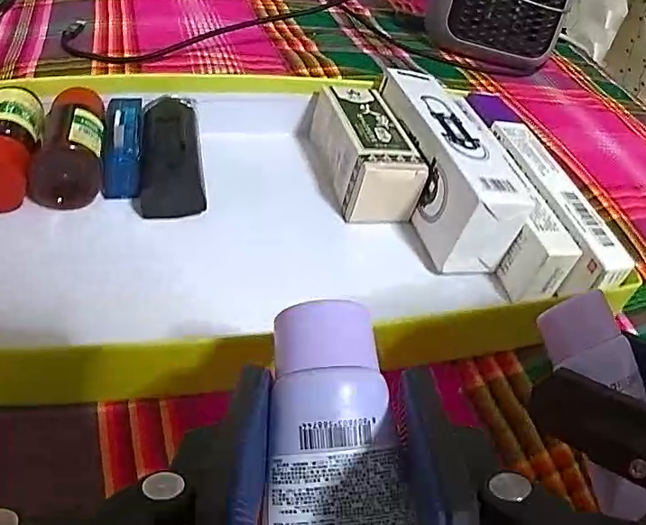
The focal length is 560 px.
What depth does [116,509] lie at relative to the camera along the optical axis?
2.91 inches

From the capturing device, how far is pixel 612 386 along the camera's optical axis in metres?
0.136

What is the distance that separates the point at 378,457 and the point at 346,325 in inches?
1.13

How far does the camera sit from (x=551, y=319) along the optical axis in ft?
0.487

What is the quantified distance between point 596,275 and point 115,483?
0.196 m

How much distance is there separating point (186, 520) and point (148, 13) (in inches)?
15.32

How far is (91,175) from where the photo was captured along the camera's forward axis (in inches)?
8.05

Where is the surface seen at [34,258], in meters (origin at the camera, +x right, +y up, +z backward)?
(-0.113, 0.001, -0.196)

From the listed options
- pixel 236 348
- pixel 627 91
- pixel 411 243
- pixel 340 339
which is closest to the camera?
pixel 340 339

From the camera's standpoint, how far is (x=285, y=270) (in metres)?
0.219

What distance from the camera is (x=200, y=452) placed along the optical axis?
9.0cm

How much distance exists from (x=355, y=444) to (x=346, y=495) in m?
0.011

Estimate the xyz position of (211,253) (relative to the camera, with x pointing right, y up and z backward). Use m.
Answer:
(-0.044, 0.004, -0.217)

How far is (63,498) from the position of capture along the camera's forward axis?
142 mm

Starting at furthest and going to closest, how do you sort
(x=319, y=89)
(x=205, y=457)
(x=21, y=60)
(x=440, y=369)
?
(x=21, y=60) > (x=319, y=89) > (x=440, y=369) > (x=205, y=457)

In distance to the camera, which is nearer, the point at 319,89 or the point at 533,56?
the point at 319,89

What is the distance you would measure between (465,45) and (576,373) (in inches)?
13.80

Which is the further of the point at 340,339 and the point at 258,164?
the point at 258,164

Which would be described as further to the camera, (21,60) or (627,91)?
(627,91)

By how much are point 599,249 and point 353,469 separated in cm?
16.2

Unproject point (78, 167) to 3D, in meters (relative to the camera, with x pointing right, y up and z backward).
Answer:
(-0.096, 0.036, -0.200)

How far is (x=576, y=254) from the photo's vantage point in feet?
0.702

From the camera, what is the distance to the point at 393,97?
0.862ft
